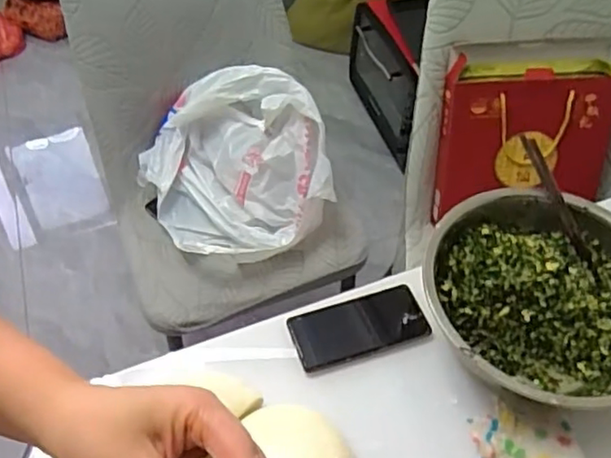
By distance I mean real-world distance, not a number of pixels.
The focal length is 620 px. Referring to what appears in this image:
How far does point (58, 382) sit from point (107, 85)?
0.933 m

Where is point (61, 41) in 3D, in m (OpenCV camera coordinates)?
(-0.979, -0.754, 2.430)

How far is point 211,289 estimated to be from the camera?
113.5 cm

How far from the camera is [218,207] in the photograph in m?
1.188

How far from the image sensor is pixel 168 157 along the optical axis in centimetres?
119.3

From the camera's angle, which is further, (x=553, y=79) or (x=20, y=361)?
(x=553, y=79)

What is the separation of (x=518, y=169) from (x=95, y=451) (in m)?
0.983

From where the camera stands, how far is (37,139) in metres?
2.249

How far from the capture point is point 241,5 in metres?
1.173

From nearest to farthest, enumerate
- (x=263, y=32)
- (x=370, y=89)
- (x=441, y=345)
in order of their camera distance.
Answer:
(x=441, y=345) < (x=263, y=32) < (x=370, y=89)

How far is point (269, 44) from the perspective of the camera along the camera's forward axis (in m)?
1.235

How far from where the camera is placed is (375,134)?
210.3cm

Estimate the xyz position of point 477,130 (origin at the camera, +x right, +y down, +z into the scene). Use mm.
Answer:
(300, -172, 1106)

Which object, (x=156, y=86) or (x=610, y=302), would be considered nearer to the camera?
(x=610, y=302)

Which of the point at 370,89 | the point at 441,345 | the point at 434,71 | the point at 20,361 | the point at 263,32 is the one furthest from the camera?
the point at 370,89

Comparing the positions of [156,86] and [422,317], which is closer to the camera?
[422,317]

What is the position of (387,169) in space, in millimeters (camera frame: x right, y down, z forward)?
(258, -188, 1986)

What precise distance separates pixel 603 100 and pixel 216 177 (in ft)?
2.315

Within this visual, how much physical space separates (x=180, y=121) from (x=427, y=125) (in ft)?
1.537

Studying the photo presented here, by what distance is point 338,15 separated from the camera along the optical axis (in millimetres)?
2204

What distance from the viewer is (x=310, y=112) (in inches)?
44.37

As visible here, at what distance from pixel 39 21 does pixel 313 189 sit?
1.901 metres

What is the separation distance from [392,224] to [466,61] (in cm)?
90.4
